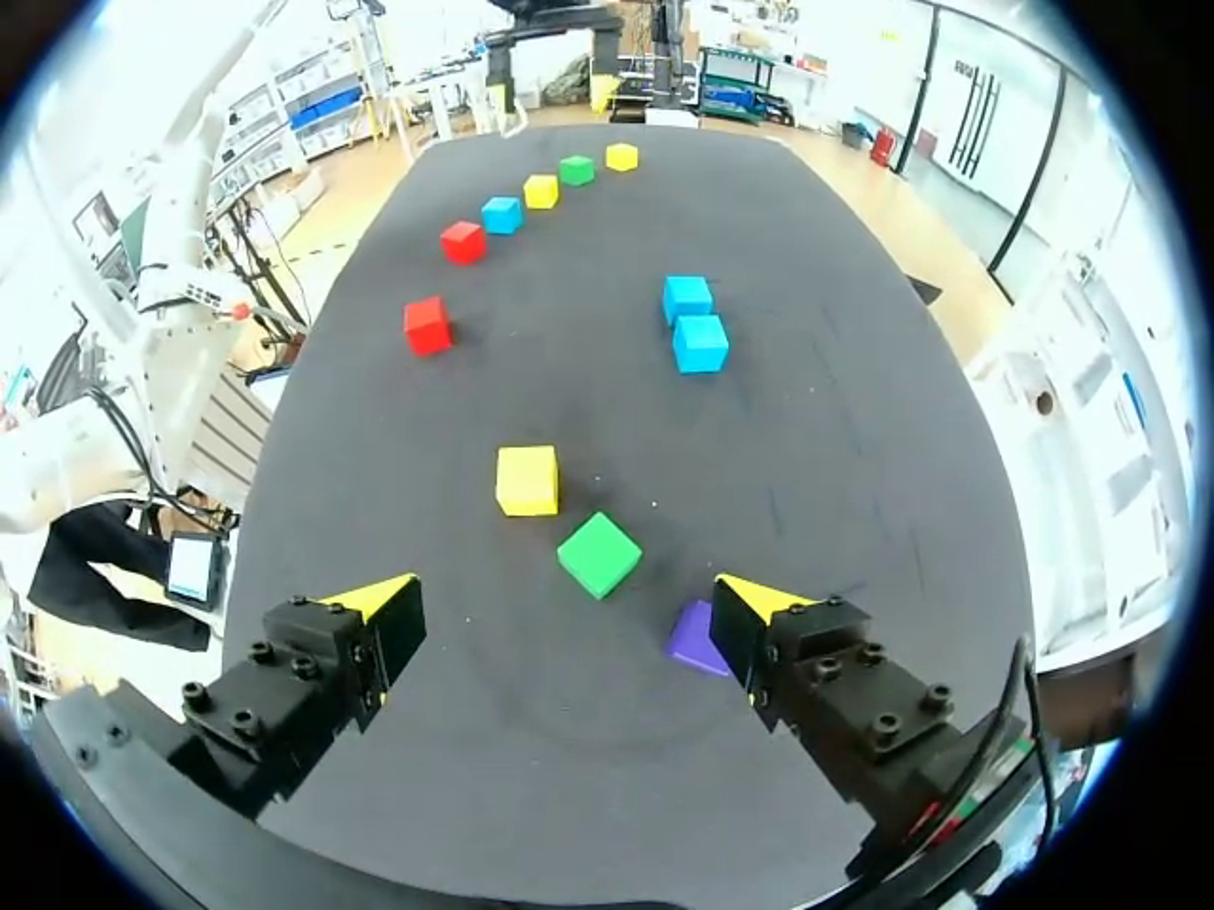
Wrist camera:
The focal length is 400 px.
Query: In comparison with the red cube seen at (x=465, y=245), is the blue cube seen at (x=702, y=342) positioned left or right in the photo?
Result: Right
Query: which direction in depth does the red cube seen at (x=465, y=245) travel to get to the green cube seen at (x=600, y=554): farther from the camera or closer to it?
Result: Closer
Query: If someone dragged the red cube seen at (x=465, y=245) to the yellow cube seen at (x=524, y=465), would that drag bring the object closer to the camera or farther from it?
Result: Closer
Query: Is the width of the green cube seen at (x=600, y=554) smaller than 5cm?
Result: Yes
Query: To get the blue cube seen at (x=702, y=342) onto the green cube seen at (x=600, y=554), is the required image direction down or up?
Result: Down
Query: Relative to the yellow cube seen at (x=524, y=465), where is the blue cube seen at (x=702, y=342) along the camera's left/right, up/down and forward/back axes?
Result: 11.0cm to the right, then 7.8cm up, then 4.0cm forward
